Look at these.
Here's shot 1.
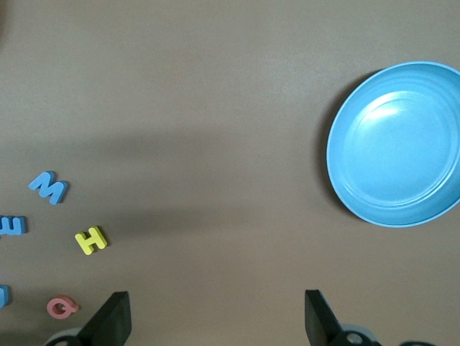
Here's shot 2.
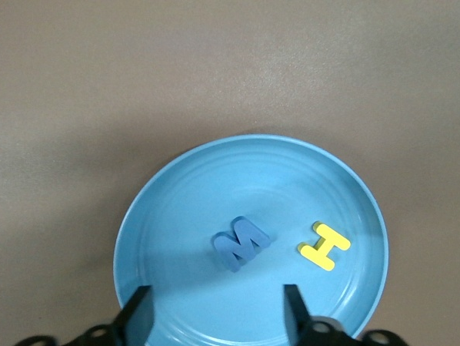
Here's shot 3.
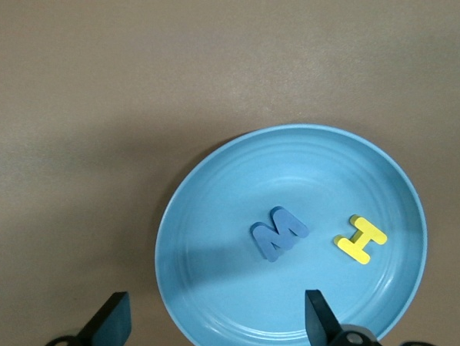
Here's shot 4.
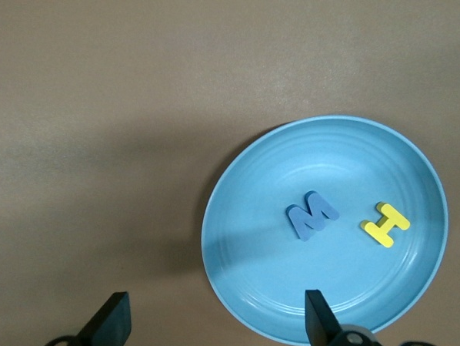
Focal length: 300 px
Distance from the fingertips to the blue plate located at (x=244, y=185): 10 centimetres.
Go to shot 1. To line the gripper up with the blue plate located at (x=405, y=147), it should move 23 centimetres right and 8 centimetres up.
